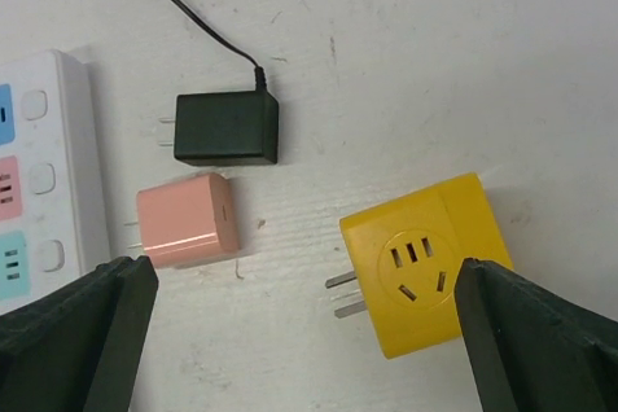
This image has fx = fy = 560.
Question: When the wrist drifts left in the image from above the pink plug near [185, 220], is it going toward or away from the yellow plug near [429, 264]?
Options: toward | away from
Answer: away from

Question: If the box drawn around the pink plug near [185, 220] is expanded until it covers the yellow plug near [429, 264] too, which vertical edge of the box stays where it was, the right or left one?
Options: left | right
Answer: left

